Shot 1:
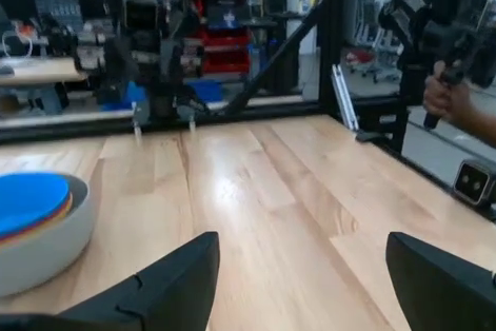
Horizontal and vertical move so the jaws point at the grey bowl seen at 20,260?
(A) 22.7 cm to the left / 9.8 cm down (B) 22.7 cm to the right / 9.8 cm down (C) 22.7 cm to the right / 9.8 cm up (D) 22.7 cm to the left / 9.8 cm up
A
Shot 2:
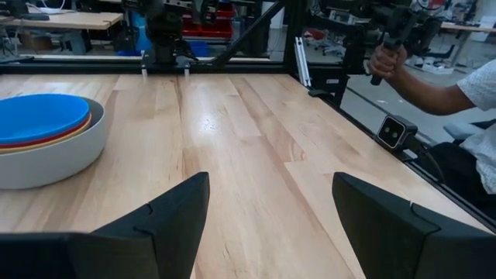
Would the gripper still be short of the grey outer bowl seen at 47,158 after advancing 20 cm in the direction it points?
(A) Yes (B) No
B
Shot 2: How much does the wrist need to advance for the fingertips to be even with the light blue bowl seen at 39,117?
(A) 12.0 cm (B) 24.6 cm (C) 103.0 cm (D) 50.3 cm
B
